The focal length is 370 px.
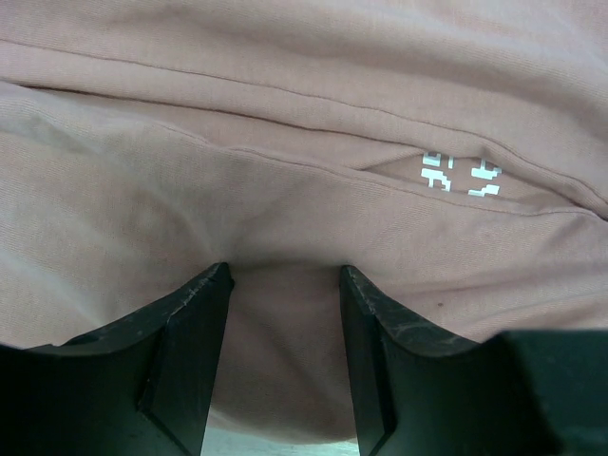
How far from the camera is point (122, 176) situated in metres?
0.148

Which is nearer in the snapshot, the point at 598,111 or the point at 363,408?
the point at 363,408

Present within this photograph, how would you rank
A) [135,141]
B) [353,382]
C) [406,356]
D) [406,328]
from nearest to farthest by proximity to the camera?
[406,356] < [406,328] < [353,382] < [135,141]

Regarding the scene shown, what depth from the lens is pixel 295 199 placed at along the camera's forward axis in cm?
14.6

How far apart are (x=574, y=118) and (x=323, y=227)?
114mm

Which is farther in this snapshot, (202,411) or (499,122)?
(499,122)

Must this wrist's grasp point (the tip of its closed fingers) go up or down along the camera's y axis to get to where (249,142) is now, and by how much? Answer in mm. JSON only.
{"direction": "up", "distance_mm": 52}

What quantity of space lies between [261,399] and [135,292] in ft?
0.224

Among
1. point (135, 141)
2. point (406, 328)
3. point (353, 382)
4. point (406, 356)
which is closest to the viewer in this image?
point (406, 356)

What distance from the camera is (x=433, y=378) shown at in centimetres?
4.9

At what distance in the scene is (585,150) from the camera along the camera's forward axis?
0.154 metres

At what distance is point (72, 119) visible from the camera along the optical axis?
0.138 metres

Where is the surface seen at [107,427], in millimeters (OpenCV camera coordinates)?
(-32, 33, 62)

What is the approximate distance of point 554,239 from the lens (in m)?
0.151

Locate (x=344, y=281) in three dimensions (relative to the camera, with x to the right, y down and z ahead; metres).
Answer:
(0.017, 0.018, 0.131)

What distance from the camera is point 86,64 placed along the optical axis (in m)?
0.141

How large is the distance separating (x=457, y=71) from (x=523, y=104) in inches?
1.25

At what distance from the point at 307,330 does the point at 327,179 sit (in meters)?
0.062

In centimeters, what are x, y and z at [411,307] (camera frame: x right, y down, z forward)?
(4.6, 3.1, 15.0)

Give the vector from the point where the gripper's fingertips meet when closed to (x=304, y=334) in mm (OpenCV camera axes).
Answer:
(9, 26, 5)

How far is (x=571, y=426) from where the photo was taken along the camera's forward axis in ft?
0.098

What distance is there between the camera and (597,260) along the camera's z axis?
0.152 metres

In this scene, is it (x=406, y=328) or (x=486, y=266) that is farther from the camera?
(x=486, y=266)

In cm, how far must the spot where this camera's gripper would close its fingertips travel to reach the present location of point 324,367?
4.3

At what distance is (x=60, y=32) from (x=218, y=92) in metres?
0.063

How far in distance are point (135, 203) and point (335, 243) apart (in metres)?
0.082

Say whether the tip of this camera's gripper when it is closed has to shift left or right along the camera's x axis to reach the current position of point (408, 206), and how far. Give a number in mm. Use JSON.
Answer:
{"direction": "right", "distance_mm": 49}
